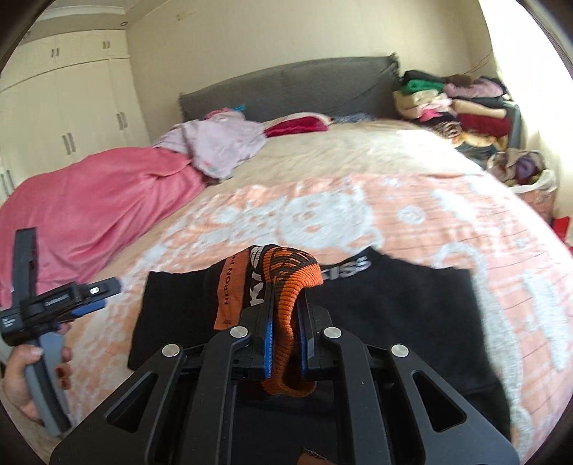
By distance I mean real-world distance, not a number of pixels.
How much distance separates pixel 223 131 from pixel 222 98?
3.685ft

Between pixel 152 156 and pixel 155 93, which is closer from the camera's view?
pixel 152 156

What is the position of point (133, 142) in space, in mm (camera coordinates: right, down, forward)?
(-1857, -1127, 2052)

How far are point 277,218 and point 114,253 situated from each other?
48.4cm

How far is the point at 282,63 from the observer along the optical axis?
1656 millimetres

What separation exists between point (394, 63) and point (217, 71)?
1746 millimetres

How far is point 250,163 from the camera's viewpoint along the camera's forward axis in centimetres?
94.2

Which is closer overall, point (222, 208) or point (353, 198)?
point (353, 198)

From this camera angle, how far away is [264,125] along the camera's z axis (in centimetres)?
160.5

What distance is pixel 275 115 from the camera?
1.785 m

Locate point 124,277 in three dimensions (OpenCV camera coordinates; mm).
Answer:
(-356, 94, 386)

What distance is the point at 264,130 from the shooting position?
59.41 inches

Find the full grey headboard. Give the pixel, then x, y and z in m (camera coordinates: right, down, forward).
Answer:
[286, 85], at (0.013, -1.341, 1.649)

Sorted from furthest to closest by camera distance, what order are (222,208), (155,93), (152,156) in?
(155,93) → (152,156) → (222,208)

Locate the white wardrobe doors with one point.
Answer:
(71, 107)

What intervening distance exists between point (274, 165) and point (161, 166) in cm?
43.0

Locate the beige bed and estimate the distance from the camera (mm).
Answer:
[340,150], 855 mm

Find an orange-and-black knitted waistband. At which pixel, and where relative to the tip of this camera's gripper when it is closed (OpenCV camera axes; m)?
[289,293], offset (0.001, -0.008, -0.024)

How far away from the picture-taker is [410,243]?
0.321 meters

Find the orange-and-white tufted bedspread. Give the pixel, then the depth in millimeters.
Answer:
(412, 222), 367 millimeters

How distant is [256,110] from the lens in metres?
1.787

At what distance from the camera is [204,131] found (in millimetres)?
847
